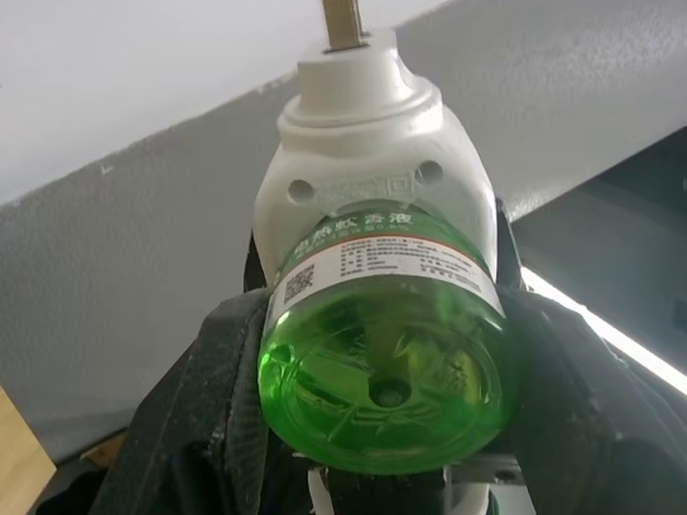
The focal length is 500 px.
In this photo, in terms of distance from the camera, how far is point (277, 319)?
7.7 cm

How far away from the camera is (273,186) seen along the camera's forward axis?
0.332 ft

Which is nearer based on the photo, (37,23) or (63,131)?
(37,23)

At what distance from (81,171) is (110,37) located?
0.354m

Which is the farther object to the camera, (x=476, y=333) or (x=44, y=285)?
(x=44, y=285)

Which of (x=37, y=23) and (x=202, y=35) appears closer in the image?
(x=37, y=23)

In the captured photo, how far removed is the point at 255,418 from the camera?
0.248 ft

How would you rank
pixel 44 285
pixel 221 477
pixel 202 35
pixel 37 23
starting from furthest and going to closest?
1. pixel 44 285
2. pixel 202 35
3. pixel 37 23
4. pixel 221 477

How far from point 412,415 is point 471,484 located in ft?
0.236

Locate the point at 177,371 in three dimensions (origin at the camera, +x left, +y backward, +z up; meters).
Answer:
(0.024, -0.070, -0.016)

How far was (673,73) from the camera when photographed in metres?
0.897

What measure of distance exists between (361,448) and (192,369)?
0.031 m

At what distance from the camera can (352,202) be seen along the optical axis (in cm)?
10.0

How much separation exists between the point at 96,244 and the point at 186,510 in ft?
2.260

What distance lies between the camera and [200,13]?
39.4 cm

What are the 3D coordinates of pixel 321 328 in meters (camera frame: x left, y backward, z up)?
(0.004, -0.074, -0.011)

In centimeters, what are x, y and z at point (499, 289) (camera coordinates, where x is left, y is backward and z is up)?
(-2.7, -8.8, -0.6)

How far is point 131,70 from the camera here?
1.412ft

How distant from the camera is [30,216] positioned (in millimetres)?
642

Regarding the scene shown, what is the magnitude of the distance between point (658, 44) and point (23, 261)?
106.4 centimetres

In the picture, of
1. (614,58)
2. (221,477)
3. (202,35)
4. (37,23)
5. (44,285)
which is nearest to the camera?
(221,477)

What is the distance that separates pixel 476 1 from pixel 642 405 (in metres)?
0.804

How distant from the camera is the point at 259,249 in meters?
0.108
